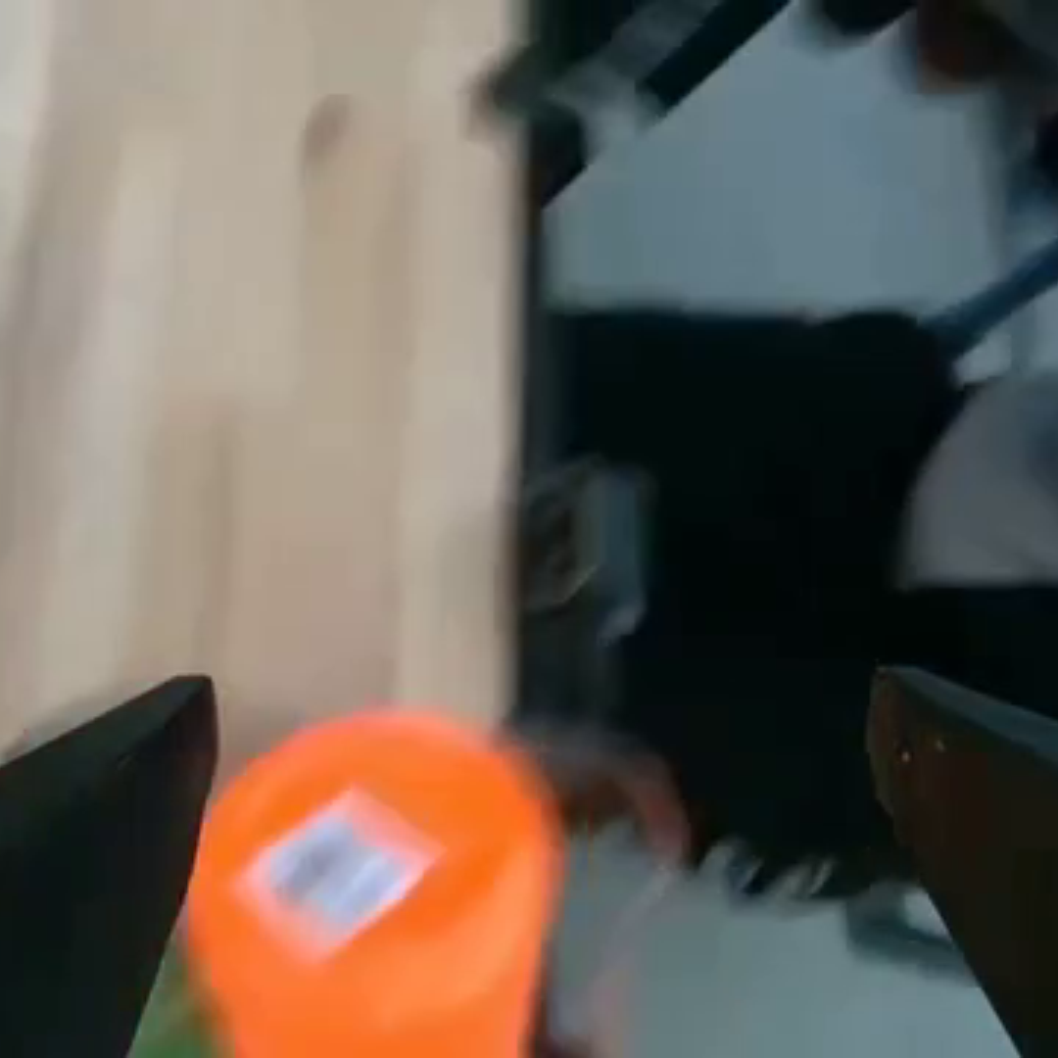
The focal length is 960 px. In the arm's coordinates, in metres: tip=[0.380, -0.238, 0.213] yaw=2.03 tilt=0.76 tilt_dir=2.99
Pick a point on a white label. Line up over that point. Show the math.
White label: pixel (345, 865)
Spot straight below the gripper: (153, 758)
Gap right in the image ≈ 0.033 m
Gap up in the image ≈ -0.028 m
Image right, in the arm's axes = (cos(yaw), sin(yaw)) = (cos(2.03), sin(2.03)) = (-0.443, 0.896)
Image up, in the arm's axes = (-sin(yaw), cos(yaw)) = (-0.896, -0.443)
Move = gap right · image right + gap up · image up = 0.033 · (-0.443, 0.896) + (-0.028) · (-0.896, -0.443) = (0.010, 0.042) m
New position = tip + move = (0.380, -0.238) + (0.010, 0.042) = (0.390, -0.196) m
Distance to move = √(0.010² + 0.042²) = 0.043 m
Lined up before the move (within 0.02 m)? 0.043 ≥ 0.02, so no
